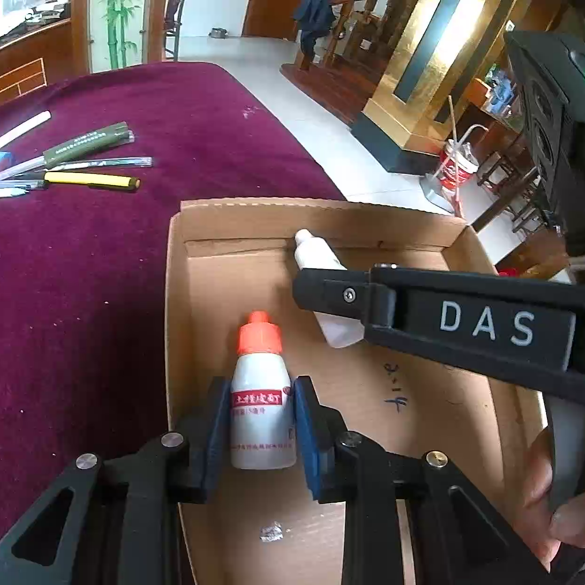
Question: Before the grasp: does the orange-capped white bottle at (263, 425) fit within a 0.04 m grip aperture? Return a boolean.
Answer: True

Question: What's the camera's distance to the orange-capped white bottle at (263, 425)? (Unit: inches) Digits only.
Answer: 3.9

